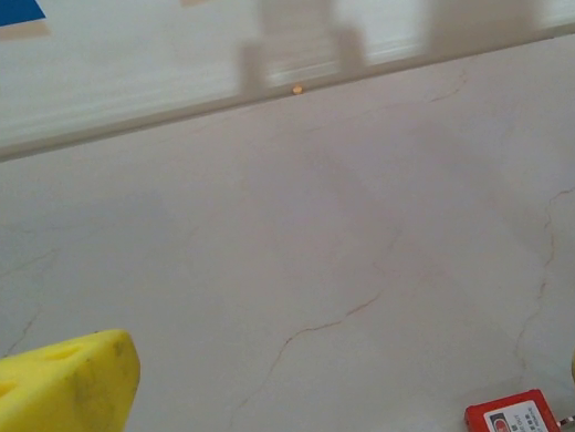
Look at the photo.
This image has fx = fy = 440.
Operator: The red padlock at column 520, row 431 within 90 millimetres of the fingers' ends?
Robot: No.
